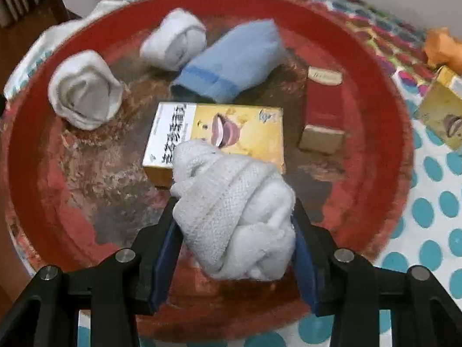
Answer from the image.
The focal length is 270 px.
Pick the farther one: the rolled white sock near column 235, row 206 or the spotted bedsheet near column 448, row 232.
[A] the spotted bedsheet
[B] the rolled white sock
A
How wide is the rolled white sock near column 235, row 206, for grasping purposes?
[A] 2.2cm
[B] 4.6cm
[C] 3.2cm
B
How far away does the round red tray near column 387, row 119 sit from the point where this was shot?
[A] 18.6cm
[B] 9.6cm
A
